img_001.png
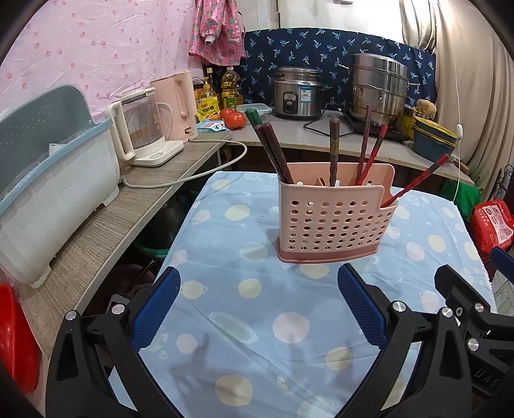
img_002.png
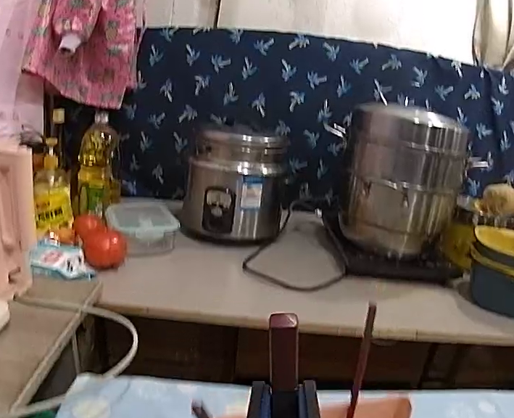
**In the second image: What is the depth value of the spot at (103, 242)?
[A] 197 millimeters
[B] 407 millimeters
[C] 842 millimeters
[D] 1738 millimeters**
C

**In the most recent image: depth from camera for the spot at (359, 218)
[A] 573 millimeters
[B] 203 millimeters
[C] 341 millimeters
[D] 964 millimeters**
D

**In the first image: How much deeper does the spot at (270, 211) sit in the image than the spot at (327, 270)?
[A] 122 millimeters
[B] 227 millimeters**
A

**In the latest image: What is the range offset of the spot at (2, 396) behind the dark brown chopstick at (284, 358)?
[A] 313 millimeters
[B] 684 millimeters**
A

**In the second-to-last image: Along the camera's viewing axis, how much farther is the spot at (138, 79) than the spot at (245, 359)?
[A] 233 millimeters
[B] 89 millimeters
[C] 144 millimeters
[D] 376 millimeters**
D

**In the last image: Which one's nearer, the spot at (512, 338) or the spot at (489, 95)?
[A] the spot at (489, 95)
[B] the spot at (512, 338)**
B

